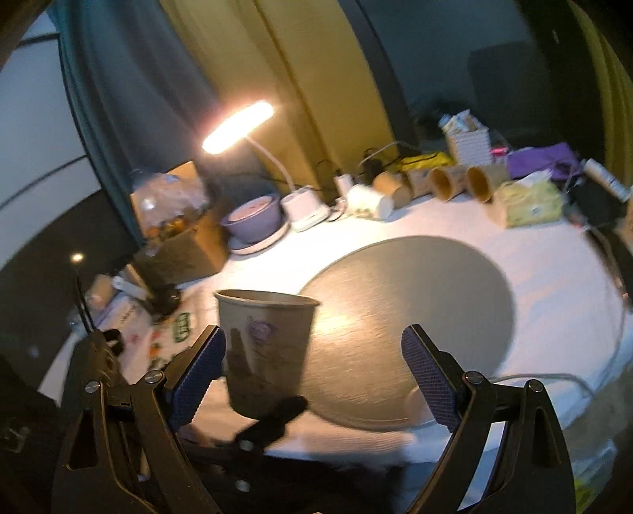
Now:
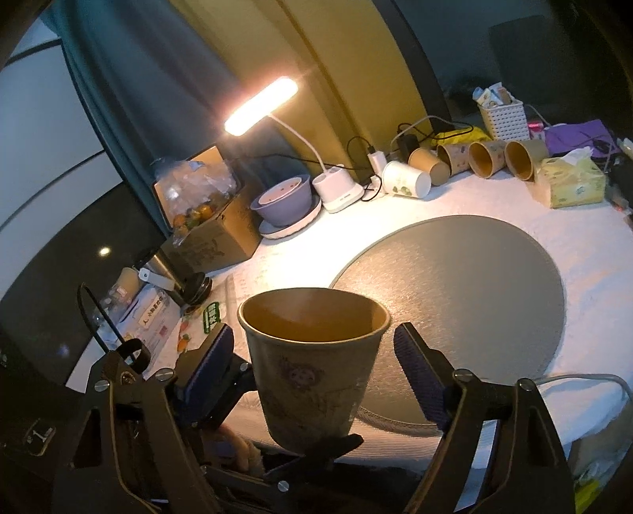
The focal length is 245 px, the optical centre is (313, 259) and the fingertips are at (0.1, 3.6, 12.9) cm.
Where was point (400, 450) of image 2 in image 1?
[359, 445]
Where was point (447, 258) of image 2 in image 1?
[403, 274]
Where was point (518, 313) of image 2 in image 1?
[469, 322]
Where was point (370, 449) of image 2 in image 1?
[330, 444]
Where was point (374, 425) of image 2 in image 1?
[333, 421]
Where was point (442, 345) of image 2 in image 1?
[395, 351]
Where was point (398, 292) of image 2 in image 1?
[356, 305]
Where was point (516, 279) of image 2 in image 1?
[469, 292]
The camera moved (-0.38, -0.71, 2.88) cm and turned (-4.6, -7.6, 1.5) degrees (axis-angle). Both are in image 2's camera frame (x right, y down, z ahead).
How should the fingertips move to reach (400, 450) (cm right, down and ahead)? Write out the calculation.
Match in image 1: (359, 445)
Lens distortion: too large to triangulate
Depth ~ 14.7 cm
Right of the camera ~ 7.3 cm
Down from the camera ~ 16.0 cm
From the fingertips = (right, down, depth) - fingertips = (7.3, 16.0, 14.7) - (0.1, 3.6, 12.9) = (7.2, 12.4, 1.8) cm
Between the fingers? no
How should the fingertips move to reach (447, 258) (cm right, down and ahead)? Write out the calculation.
Match in image 1: (403, 274)
Lens distortion: too large to triangulate
Depth ~ 28.6 cm
Right of the camera ~ 17.6 cm
Down from the camera ~ 0.0 cm
From the fingertips = (right, down, depth) - fingertips = (17.6, 0.0, 28.6) - (0.1, 3.6, 12.9) = (17.5, -3.6, 15.7) cm
Between the fingers? no
